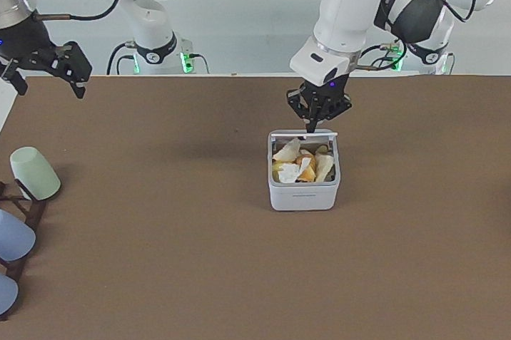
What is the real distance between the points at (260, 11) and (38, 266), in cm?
129.0
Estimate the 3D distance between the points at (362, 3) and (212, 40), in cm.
140.4
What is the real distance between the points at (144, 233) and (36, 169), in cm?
26.5
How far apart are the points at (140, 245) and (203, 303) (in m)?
0.194
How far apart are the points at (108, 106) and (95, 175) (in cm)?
22.3
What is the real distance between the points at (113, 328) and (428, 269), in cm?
63.8
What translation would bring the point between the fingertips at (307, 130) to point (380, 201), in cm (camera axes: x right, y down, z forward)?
17.1, 15.7, 12.1
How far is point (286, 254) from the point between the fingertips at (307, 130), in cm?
26.9
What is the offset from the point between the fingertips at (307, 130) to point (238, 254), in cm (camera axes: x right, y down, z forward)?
-14.5, 26.2, 3.3
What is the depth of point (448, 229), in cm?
97.1
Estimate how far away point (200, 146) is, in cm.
109.7
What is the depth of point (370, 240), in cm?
95.3
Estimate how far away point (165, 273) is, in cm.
90.1
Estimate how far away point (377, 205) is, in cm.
100.7
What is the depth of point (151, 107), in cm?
117.0
